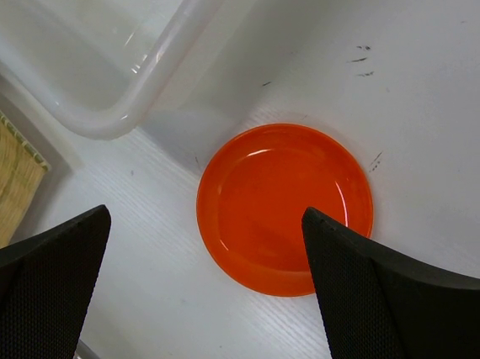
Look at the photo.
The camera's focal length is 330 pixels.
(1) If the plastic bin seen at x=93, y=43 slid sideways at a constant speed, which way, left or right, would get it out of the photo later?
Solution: right
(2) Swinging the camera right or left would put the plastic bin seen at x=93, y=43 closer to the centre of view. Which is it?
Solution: left
